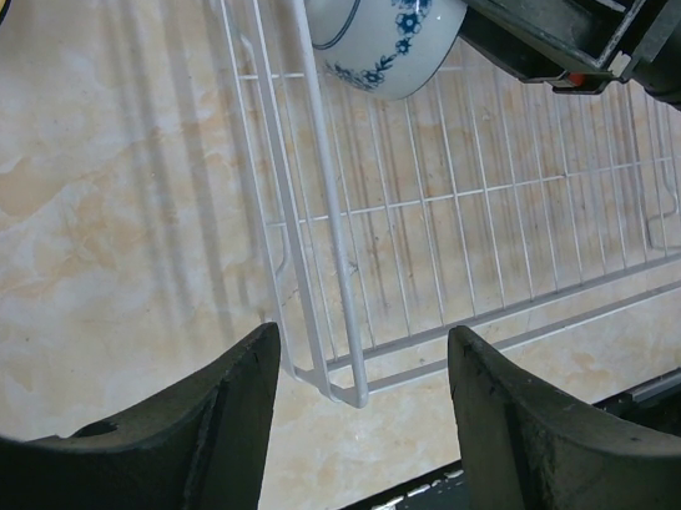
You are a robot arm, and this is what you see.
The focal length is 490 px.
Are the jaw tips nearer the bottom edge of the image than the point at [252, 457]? no
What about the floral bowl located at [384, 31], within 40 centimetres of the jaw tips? yes
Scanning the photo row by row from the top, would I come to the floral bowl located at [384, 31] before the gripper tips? yes
